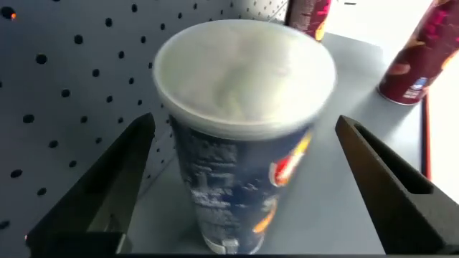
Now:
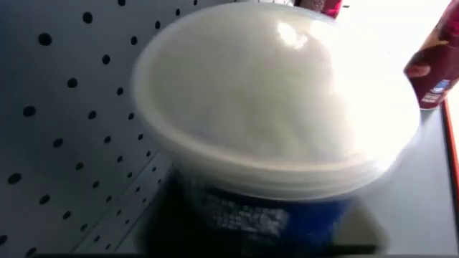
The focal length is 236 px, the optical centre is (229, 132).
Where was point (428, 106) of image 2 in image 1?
[409, 101]
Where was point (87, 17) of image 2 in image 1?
[108, 22]
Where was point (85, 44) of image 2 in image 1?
[106, 42]
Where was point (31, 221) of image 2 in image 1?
[63, 179]
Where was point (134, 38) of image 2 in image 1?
[143, 37]
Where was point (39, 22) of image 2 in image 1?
[75, 26]
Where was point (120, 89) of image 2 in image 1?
[132, 79]
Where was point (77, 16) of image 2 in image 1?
[101, 22]
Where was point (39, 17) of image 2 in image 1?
[75, 23]
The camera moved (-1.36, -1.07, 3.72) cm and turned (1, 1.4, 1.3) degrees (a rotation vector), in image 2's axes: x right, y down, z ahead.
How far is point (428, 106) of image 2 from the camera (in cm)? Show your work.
In image 1: (409, 101)
Lens distortion: small
Corrected for the turn = (409, 101) rotated by (-1, -1.4, -1.3) degrees = (399, 102)
Parallax in x = 399 − 428 = -29 px
Pixels from centre = 399 − 229 = 170 px
Depth = (focal length × move right − pixels from centre × move ahead) ÷ parallax = (236 × (-1.36) − 170 × 3.72) ÷ (-29) = (-320.96 − 632.4) ÷ (-29) = -953.36 ÷ (-29) = 32.9 cm
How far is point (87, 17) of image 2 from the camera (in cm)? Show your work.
In image 1: (108, 22)
Lens distortion: small
Corrected for the turn = (108, 22) rotated by (-1, -1.4, -1.3) degrees = (99, 28)
Parallax in x = 99 − 87 = 12 px
Pixels from centre = 99 − 229 = -130 px
Depth = (focal length × move right − pixels from centre × move ahead) ÷ parallax = (236 × (-1.36) − (-130) × 3.72) ÷ 12 = (-320.96 − (-483.6)) ÷ 12 = 162.64 ÷ 12 = 13.6 cm
